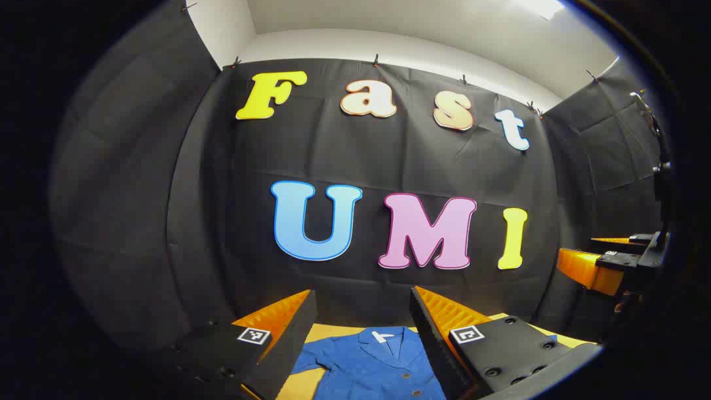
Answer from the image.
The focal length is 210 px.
Give the depth of the surface at (538,227) relative to the camera. The surface at (538,227) lies at roughly 69.0 centimetres from the camera.
What's the distance between the surface at (335,341) and the surface at (254,218)? The direct distance between the surface at (335,341) and the surface at (254,218) works out to 58.1 centimetres.
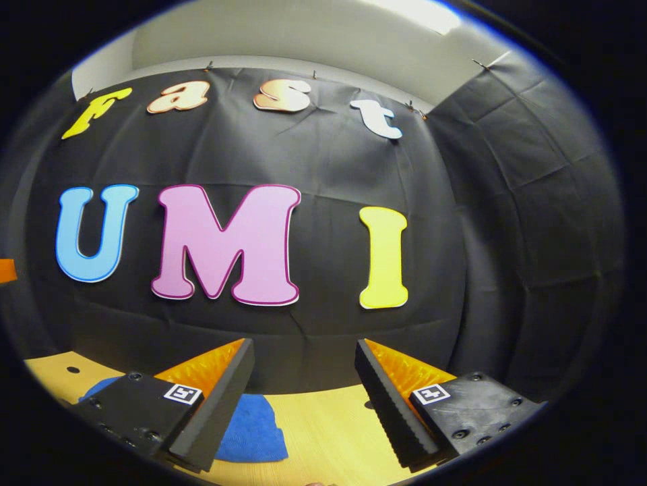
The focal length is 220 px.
Give the depth of the surface at (414,349) relative to the camera. The surface at (414,349) lies at roughly 53.9 centimetres from the camera.
What's the distance between the surface at (226,235) and the surface at (122,293)? The direct distance between the surface at (226,235) and the surface at (122,293) works out to 31.8 centimetres.
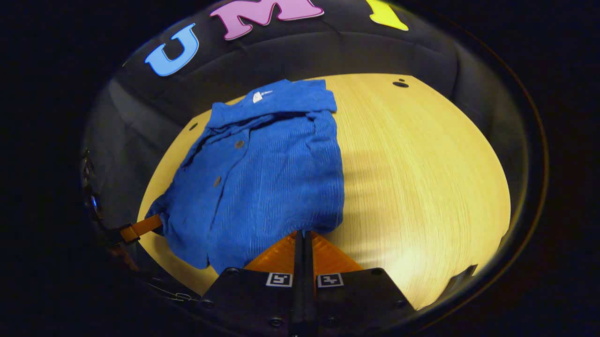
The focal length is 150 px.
Give the depth of the surface at (256,220) relative to the camera. The surface at (256,220) lies at roughly 17.9 centimetres from the camera.
What's the distance between the surface at (276,89) and the surface at (277,87)? The direct distance between the surface at (276,89) and the surface at (277,87) works out to 0.9 centimetres.
